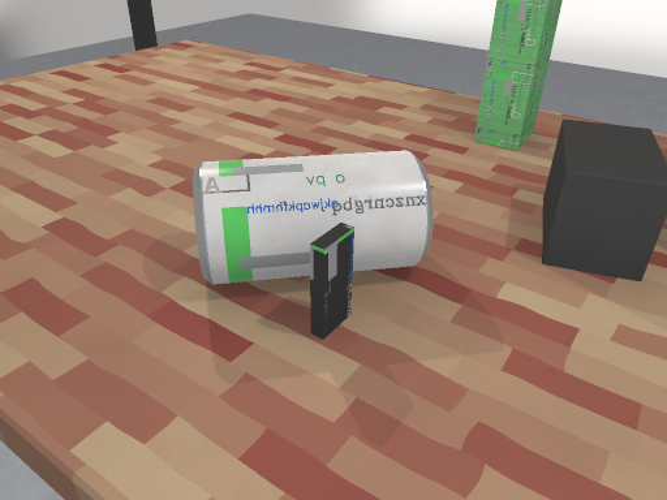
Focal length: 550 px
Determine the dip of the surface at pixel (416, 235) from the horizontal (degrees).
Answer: 86
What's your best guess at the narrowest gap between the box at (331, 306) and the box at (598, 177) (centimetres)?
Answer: 12.6
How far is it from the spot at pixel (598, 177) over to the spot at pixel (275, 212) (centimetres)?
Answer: 17.2
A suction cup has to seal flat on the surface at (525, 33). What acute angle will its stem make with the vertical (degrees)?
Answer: 90
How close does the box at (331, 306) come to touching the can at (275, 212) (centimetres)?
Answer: 1.1
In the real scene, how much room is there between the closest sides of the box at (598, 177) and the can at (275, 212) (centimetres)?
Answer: 7.5
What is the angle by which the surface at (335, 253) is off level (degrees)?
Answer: 90
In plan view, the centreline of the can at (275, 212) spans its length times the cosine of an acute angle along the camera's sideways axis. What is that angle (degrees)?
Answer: 10
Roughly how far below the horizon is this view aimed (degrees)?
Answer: 32
